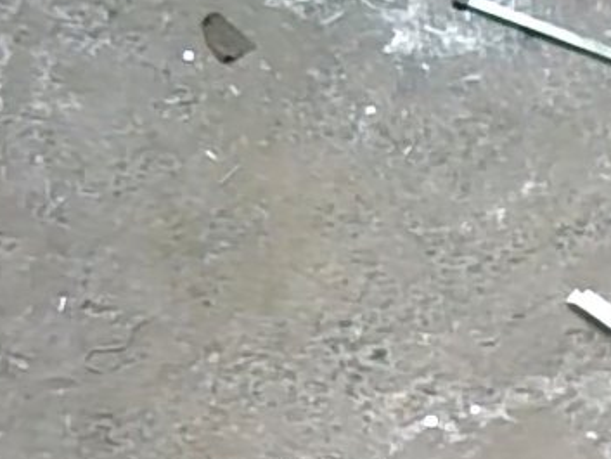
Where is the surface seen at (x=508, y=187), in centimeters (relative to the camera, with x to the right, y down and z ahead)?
(32.3, -6.5, 152.8)

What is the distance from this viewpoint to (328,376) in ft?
4.593

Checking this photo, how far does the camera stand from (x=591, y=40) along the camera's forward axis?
167.9 centimetres

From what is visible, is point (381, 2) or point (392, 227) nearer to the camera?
point (392, 227)

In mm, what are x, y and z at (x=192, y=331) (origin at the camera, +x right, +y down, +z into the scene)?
(-167, 155, 1462)

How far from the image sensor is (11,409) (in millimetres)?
1440

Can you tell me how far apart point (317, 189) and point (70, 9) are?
654 mm

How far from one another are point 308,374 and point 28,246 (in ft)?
1.679

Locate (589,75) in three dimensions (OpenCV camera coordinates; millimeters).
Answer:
(484, -261, 1636)

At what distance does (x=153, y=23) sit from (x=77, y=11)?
0.156m

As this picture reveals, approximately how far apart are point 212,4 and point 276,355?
0.725 meters

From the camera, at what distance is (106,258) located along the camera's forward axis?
5.092 ft

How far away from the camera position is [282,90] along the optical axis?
1696mm

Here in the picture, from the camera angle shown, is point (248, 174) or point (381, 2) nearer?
point (248, 174)

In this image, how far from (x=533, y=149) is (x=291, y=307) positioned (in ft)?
1.551

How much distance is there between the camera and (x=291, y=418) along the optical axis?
137.3cm

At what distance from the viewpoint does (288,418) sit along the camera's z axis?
137.3 centimetres

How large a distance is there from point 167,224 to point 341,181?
0.935ft

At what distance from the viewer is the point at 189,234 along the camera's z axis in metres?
1.539

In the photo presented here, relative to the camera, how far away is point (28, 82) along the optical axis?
1.767 meters
